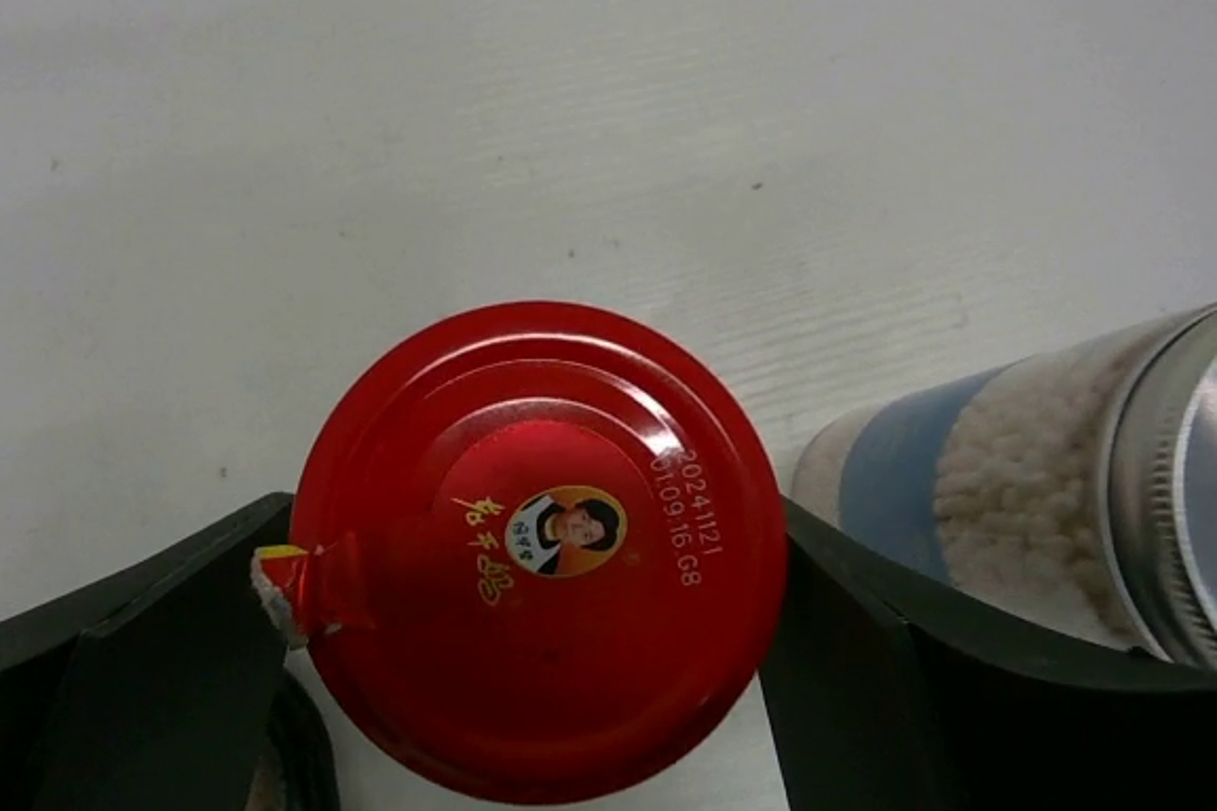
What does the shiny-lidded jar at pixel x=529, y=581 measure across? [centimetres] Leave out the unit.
6.5
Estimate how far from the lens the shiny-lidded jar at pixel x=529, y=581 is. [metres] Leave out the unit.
0.107
